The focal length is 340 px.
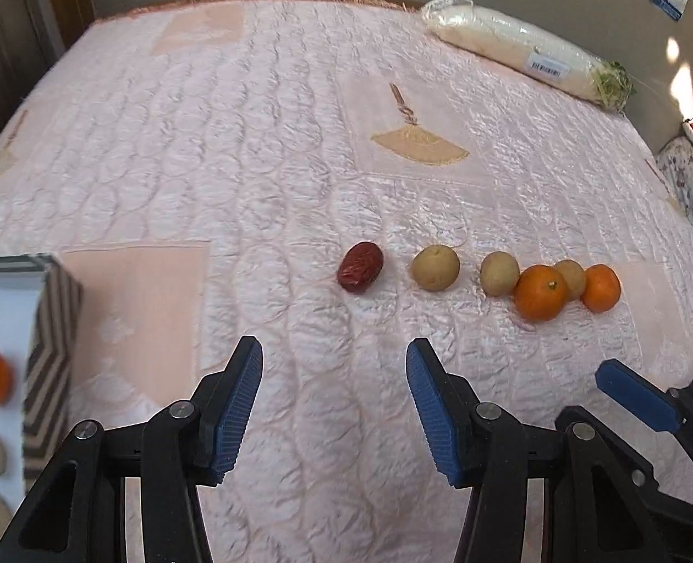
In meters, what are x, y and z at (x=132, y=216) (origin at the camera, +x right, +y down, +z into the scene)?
(-0.129, -0.038, 0.173)

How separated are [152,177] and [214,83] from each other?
113mm

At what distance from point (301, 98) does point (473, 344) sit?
0.713 feet

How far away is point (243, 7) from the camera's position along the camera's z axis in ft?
1.053

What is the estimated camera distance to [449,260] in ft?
0.549

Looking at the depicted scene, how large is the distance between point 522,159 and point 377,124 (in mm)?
129

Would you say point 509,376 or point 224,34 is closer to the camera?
point 509,376

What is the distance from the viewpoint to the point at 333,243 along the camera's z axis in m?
0.184

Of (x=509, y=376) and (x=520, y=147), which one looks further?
(x=520, y=147)

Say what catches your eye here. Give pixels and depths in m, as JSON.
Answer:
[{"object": "plastic-wrapped white radish", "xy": [524, 50], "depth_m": 0.292}, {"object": "striped box", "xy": [54, 325], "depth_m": 0.117}, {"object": "red date", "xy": [361, 267], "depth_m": 0.163}]

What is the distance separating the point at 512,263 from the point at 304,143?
0.503 ft

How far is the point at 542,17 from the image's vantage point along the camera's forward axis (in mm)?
484

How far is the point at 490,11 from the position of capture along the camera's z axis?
280 millimetres

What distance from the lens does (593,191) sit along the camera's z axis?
25.1 centimetres

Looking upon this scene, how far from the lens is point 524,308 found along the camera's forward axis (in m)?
0.169

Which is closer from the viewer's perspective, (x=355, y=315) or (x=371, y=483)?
(x=371, y=483)

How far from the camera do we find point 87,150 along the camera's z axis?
190 millimetres

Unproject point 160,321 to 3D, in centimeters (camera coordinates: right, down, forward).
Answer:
(-9.2, 2.1, 15.0)
